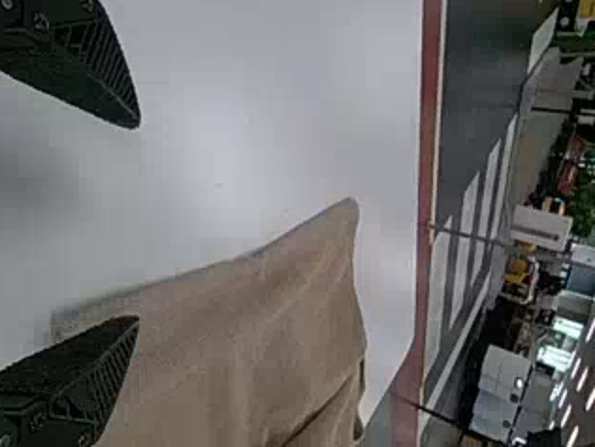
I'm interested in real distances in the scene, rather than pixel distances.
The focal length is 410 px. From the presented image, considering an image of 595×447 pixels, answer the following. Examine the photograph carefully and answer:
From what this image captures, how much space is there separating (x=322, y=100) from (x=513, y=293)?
9305 mm

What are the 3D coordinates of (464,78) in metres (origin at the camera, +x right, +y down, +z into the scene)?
(1.432, -1.248, 3.479)

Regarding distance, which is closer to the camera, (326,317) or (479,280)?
(326,317)

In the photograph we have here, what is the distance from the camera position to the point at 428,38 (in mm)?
2646

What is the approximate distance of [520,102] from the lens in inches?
233.91

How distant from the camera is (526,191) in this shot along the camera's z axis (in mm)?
8785

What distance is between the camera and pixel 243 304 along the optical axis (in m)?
0.333

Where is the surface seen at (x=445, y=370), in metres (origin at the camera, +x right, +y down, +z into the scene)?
(2.252, 2.241, 6.204)

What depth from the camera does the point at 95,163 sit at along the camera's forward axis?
0.229 metres

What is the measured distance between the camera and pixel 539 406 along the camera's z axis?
8827 mm

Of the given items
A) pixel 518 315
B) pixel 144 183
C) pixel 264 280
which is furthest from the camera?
pixel 518 315

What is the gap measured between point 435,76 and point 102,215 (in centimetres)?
308.5

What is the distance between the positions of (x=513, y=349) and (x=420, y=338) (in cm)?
604.8

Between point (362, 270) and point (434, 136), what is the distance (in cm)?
292.5

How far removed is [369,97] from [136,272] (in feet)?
1.033

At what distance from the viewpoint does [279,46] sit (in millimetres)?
321

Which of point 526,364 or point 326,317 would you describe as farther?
point 526,364

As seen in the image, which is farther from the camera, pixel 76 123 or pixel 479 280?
pixel 479 280

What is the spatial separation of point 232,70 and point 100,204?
0.428 feet

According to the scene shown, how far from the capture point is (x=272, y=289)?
359mm

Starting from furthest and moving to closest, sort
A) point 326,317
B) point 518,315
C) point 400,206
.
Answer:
point 518,315, point 400,206, point 326,317

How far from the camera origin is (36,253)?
216mm

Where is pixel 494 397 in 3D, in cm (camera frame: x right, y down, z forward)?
(384.6, 339.1, 793.4)
